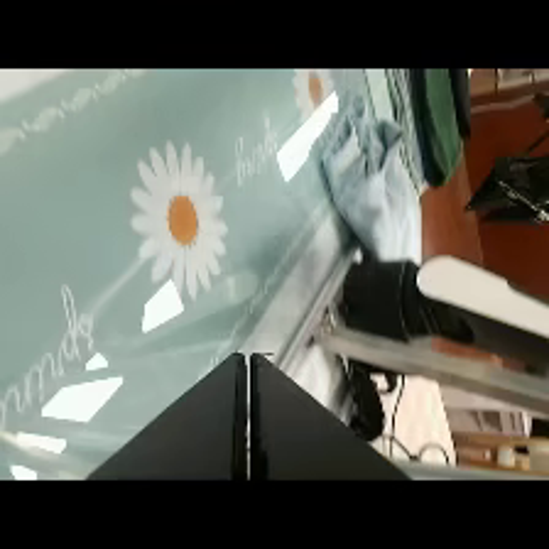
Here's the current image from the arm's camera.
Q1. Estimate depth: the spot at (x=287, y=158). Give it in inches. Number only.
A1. 24.5

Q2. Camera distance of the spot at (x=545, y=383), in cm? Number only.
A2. 46.0

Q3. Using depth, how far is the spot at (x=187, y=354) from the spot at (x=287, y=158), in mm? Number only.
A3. 262

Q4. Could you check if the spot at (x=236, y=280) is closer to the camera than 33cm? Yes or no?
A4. No

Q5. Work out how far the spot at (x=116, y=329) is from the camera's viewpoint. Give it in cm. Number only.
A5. 40.1

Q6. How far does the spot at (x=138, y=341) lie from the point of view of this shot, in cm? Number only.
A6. 41.8

